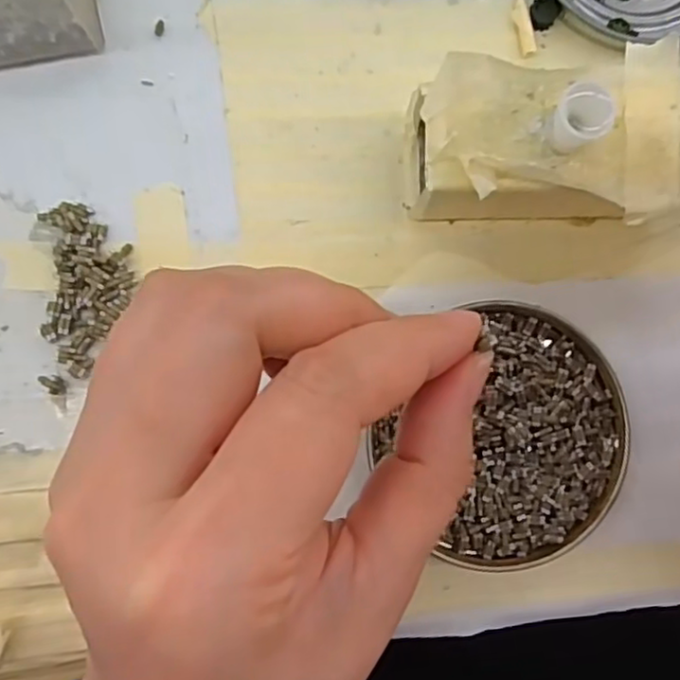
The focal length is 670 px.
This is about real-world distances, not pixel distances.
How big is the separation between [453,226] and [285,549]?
0.438 ft

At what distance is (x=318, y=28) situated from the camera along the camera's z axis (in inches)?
8.54

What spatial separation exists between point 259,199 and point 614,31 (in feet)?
0.413

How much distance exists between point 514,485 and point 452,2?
155 mm

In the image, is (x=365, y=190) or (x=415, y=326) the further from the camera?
(x=365, y=190)

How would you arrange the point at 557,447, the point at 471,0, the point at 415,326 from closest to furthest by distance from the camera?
1. the point at 415,326
2. the point at 557,447
3. the point at 471,0

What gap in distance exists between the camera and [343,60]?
216mm

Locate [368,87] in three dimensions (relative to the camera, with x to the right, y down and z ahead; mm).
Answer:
(10, -79, 215)

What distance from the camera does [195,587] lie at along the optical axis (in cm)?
10.2

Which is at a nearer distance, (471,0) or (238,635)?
(238,635)

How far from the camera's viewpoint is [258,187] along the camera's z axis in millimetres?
213

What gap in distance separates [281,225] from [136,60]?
2.64 inches

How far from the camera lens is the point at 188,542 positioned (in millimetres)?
104

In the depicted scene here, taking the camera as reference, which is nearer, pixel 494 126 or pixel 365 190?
pixel 494 126

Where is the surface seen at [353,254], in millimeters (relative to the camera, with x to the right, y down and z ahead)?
(5, -26, 212)

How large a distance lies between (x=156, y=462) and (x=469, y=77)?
0.127m

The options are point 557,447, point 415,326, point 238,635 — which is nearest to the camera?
point 238,635

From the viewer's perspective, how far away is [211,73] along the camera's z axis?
21.7 cm

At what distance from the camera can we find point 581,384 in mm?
201

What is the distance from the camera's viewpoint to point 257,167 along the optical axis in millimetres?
214

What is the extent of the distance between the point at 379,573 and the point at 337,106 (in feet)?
0.479

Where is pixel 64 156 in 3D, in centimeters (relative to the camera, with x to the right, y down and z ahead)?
(-8.2, -5.5, 21.5)

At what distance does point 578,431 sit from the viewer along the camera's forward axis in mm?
199
